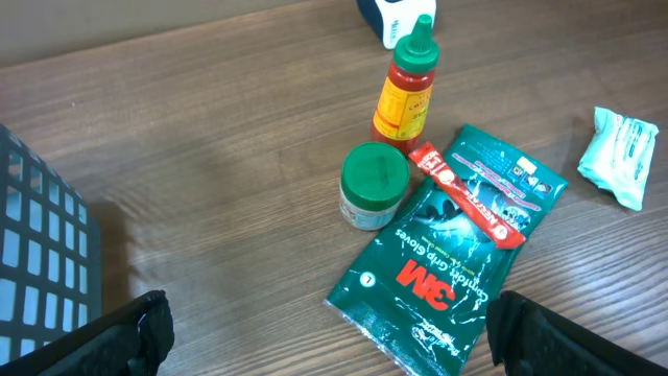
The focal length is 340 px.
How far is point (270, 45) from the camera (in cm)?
52.5
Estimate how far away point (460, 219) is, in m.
0.377
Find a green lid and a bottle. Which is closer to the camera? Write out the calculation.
Green lid: at (374, 175), depth ~ 32.5 cm
Bottle: at (398, 123), depth ~ 36.6 cm
Depths: 32.5 < 36.6
Closer: green lid
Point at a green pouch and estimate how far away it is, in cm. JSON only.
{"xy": [413, 291], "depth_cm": 34.2}
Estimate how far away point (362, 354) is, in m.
0.330
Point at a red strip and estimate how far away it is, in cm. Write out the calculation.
Location: (502, 233)
Edge pixels: (417, 149), (516, 247)
Size in the image = sqrt((516 - 417)**2 + (247 - 149)**2) = 139 px
Actual size ~ 15.3 cm
Distance = focal length * actual size / size in the image = 340 * 15.3 / 139 = 37.4 cm
